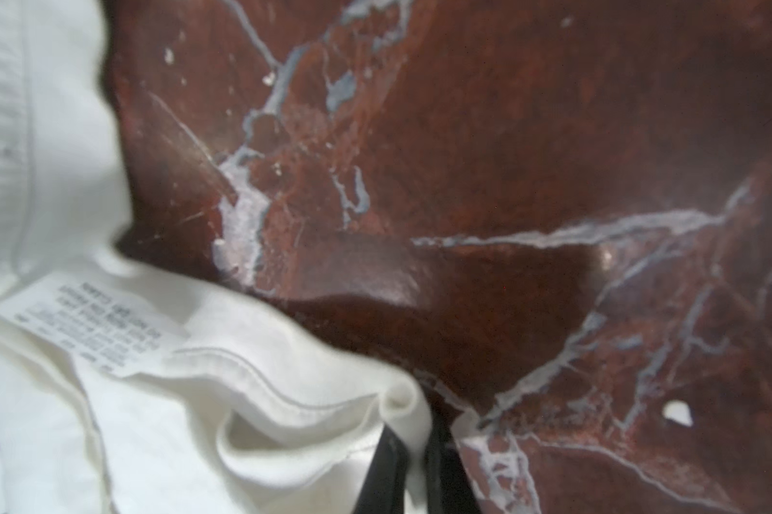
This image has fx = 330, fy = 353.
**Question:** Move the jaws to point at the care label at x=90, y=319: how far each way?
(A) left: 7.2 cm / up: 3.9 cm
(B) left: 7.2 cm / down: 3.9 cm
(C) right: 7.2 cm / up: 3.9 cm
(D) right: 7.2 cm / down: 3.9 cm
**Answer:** (A)

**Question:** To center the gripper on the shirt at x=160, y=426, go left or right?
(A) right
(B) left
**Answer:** (B)

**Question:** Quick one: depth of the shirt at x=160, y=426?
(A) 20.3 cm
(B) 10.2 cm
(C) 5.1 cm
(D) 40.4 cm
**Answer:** (B)

